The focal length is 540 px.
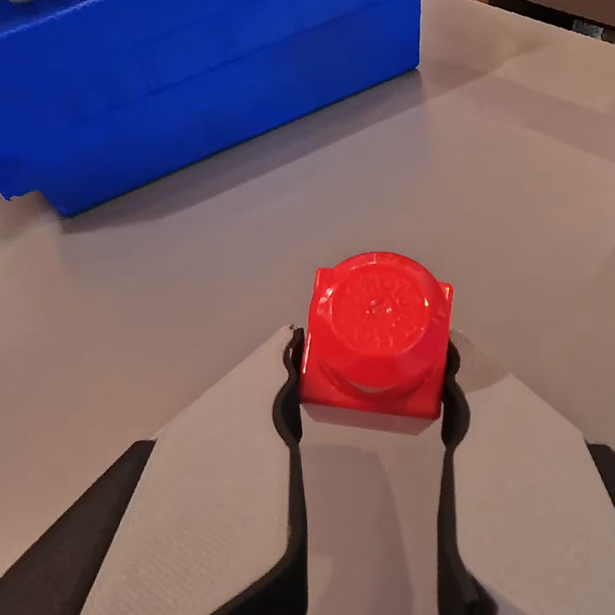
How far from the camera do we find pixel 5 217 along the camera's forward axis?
39.0cm

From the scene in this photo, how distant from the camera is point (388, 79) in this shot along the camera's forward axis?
1.324 feet

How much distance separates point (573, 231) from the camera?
0.27 m

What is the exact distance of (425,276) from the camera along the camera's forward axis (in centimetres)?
10.1

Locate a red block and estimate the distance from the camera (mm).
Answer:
(377, 340), 96 mm

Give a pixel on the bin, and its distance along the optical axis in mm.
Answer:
(183, 69), 339 mm

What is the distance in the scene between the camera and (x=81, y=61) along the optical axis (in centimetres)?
31.3

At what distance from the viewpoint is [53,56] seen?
12.04 inches

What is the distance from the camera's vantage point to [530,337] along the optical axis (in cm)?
22.7
